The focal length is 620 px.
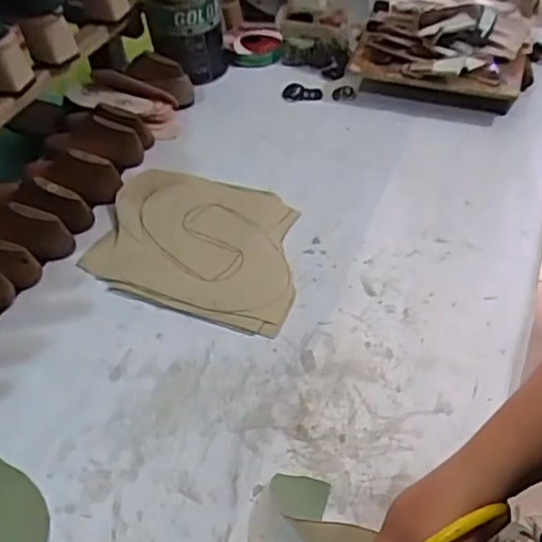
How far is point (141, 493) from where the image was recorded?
22.31 inches

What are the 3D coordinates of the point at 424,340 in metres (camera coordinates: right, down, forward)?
(0.170, 0.077, 0.667)

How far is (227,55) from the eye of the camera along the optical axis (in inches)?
43.25

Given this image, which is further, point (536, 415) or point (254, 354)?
point (254, 354)

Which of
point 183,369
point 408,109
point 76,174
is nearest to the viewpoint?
point 183,369

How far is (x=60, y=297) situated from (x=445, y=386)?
45.3 centimetres

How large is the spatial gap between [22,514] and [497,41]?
0.910 metres

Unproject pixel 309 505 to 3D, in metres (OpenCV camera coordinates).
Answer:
(0.035, 0.210, 0.535)

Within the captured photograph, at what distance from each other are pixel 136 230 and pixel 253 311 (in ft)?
0.671

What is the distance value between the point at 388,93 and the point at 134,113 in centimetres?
37.0

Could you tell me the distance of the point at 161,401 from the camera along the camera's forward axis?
2.114 ft

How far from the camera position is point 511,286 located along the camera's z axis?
70.8cm

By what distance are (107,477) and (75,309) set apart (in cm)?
22.5

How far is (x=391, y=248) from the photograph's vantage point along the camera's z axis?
2.526ft

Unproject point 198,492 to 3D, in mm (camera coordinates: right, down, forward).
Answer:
(-65, 204, 564)

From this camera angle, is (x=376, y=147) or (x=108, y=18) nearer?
(x=376, y=147)

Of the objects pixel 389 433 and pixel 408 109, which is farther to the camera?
pixel 408 109

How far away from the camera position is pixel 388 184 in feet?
2.803

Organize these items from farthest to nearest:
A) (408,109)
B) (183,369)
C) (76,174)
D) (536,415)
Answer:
(408,109), (76,174), (183,369), (536,415)

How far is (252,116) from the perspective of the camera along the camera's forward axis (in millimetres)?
992

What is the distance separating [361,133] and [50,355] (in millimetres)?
520

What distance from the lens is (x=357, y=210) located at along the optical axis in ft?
2.685

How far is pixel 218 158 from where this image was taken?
2.923 ft
